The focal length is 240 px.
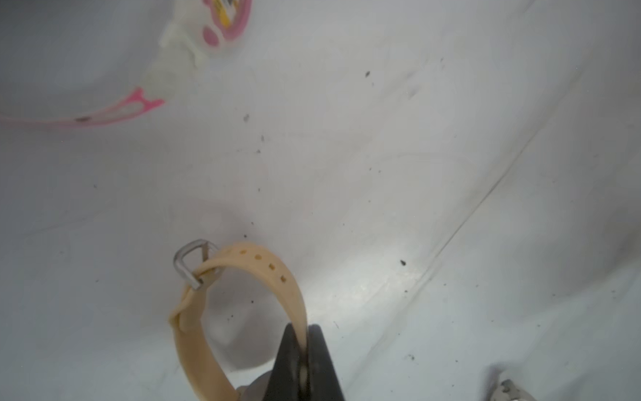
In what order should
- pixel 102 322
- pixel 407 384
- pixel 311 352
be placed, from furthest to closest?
pixel 407 384 > pixel 102 322 > pixel 311 352

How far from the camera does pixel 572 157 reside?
0.142 m

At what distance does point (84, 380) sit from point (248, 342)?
70 mm

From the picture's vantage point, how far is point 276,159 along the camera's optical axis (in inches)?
4.18

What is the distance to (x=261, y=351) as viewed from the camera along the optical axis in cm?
11.8

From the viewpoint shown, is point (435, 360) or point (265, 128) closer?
point (265, 128)

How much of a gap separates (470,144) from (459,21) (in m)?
0.053

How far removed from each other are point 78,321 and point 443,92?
0.187 m

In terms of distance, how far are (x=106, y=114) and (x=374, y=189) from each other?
0.114 m

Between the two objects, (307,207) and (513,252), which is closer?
(307,207)

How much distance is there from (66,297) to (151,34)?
0.343ft

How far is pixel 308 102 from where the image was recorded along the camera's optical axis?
0.347 feet

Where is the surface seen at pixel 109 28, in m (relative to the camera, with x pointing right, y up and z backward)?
(-0.078, 0.059, -0.087)

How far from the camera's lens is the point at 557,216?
0.145 meters

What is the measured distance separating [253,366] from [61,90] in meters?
0.134

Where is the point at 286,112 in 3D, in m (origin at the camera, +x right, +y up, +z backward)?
(-0.015, 0.036, -0.104)

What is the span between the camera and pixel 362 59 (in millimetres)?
108

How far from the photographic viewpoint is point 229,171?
103 mm

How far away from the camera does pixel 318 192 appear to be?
112mm

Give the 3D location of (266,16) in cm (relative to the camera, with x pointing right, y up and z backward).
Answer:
(-2.2, 6.9, -9.8)

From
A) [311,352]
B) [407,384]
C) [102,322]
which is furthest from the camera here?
[407,384]

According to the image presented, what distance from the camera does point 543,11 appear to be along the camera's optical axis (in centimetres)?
12.5

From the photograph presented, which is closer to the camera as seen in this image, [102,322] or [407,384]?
[102,322]
